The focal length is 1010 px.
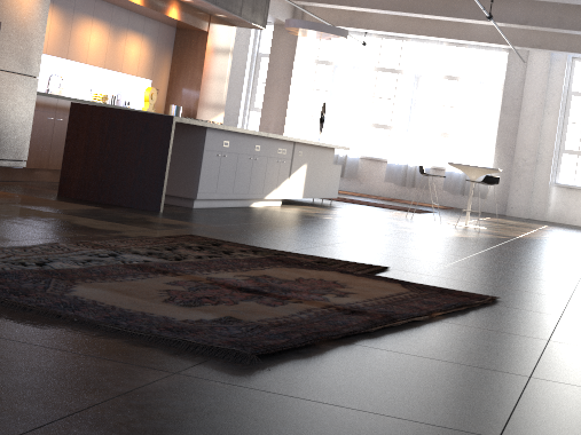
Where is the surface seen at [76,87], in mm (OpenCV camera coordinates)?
(-2911, -1784, 14116)

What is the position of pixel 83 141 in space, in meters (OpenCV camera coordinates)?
(-2.08, -0.78, 10.46)

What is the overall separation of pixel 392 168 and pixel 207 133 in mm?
12371

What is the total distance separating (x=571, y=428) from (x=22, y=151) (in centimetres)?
929

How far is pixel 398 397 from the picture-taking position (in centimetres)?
355

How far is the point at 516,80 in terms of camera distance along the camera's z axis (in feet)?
73.8

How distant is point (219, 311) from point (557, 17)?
1363 centimetres

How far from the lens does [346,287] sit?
611 cm

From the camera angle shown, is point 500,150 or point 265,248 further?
point 500,150

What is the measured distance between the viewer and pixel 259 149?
42.2 feet

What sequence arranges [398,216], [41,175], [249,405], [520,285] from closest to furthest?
1. [249,405]
2. [520,285]
3. [41,175]
4. [398,216]

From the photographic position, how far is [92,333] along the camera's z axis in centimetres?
398

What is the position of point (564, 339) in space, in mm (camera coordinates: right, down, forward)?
(1464, 655, 5363)

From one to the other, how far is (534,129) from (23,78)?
44.9 ft

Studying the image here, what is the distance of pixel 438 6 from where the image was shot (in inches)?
686

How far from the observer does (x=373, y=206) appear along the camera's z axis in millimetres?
17799

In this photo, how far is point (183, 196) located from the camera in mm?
11336

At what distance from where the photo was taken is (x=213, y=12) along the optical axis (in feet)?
51.1

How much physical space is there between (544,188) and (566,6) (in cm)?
643

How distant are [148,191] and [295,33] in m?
6.81

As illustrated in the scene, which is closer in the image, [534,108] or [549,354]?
[549,354]

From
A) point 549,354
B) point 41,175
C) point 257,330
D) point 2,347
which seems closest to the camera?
point 2,347

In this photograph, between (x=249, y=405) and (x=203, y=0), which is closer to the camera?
(x=249, y=405)
